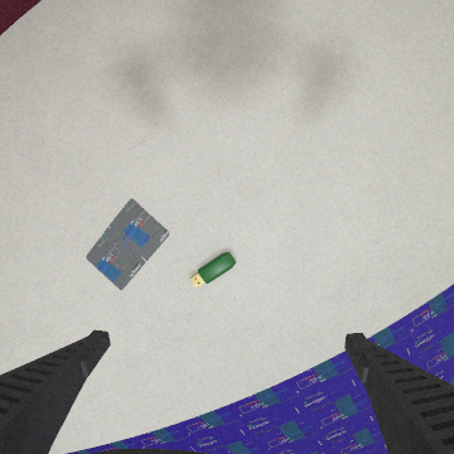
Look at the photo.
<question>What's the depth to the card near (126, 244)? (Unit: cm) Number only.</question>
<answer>32.5</answer>
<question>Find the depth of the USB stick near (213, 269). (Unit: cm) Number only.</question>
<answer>32.0</answer>
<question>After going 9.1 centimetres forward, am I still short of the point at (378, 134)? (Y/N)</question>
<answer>Y</answer>
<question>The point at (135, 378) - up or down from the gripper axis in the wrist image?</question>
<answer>down</answer>
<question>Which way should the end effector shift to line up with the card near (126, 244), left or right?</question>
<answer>left</answer>
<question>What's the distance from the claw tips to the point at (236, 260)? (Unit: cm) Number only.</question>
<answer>20.4</answer>
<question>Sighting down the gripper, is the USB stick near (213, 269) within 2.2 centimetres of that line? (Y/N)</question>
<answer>N</answer>
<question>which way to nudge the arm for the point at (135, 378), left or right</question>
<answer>left</answer>
